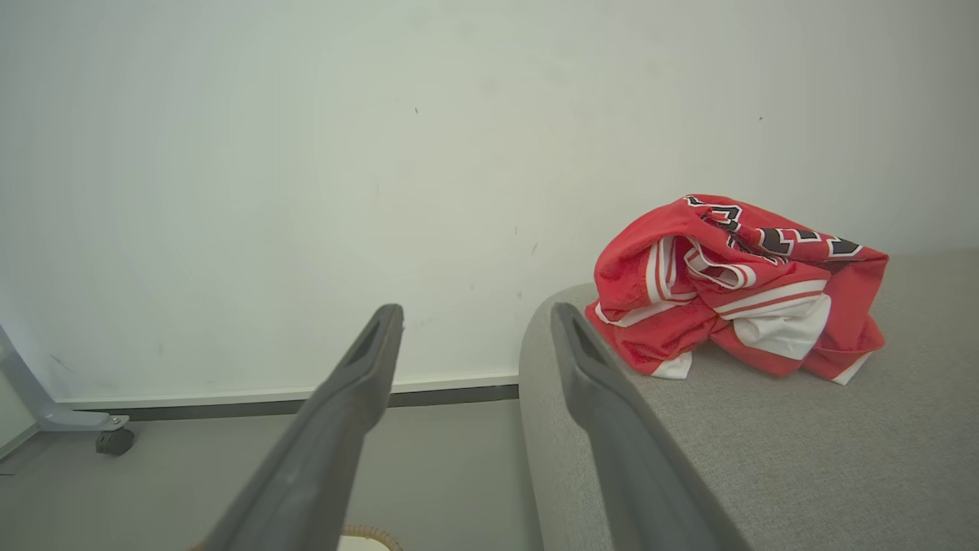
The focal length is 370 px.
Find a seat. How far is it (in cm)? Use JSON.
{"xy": [803, 458], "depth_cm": 24.8}
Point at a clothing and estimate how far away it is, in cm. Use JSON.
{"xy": [734, 287], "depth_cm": 28.6}
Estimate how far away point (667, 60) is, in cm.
54.8
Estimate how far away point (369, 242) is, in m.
0.66
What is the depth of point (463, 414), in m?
0.80
